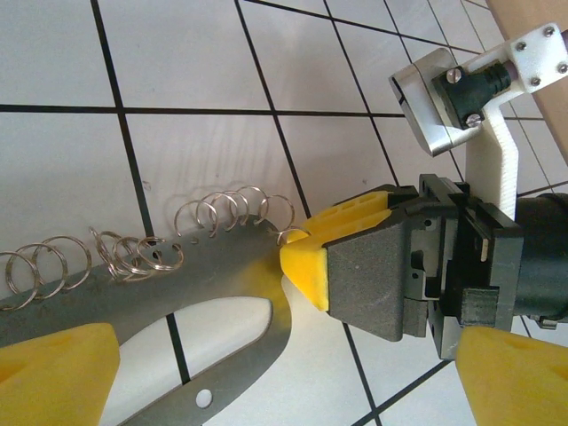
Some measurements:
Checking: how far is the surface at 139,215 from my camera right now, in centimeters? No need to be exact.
17
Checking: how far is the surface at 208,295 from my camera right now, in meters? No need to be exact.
0.18
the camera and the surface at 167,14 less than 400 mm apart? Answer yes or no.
yes
